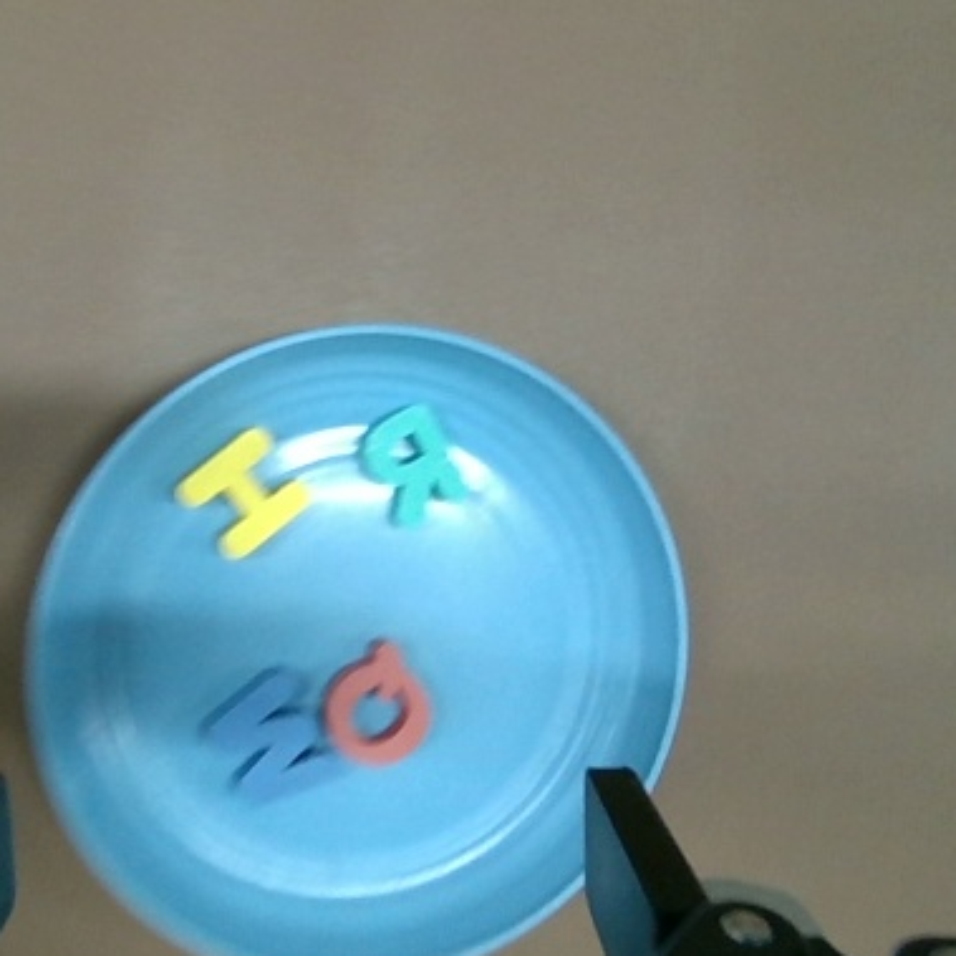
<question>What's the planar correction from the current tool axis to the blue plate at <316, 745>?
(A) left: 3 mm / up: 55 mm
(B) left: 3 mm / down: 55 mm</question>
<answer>B</answer>
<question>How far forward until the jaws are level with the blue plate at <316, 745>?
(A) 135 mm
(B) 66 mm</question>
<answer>A</answer>
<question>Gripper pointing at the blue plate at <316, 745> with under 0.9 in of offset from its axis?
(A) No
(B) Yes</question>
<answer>A</answer>
